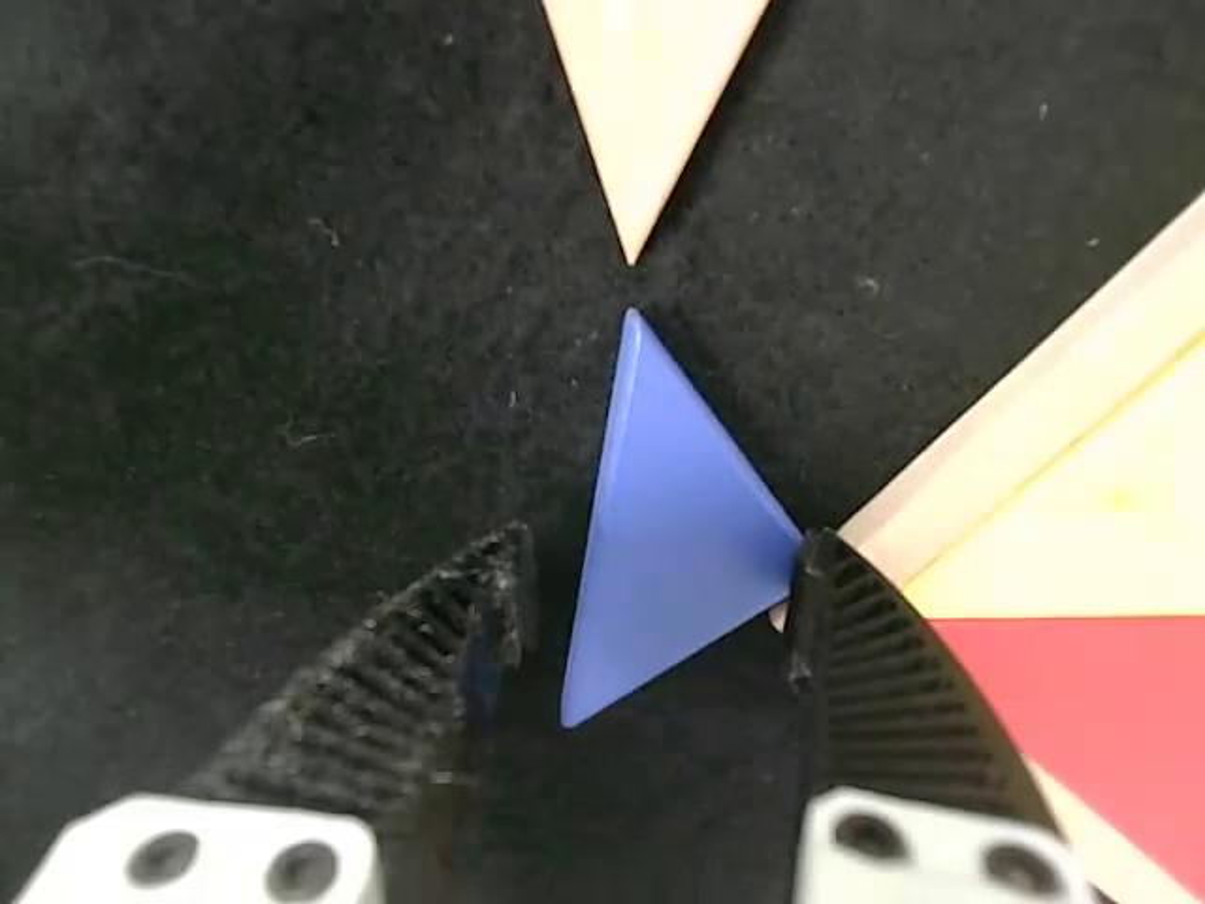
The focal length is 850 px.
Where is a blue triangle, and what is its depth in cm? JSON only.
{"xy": [691, 547], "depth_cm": 12.4}
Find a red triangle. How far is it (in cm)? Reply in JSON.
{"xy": [1098, 697], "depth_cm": 13.7}
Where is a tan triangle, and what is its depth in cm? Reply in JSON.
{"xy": [650, 64], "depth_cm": 10.4}
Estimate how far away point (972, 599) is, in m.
0.132
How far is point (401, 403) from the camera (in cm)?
12.8
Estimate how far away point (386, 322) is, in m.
0.123
